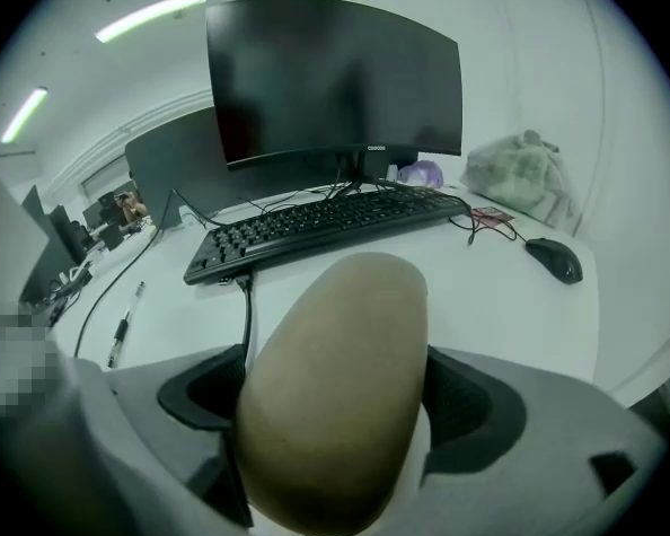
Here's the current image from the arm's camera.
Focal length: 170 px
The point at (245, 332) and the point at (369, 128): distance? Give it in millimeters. 417
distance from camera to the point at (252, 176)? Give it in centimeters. 35.2
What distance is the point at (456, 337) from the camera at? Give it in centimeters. 11.7
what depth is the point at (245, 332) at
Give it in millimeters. 126
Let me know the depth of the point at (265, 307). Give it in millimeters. 154
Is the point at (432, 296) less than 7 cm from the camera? Nope.
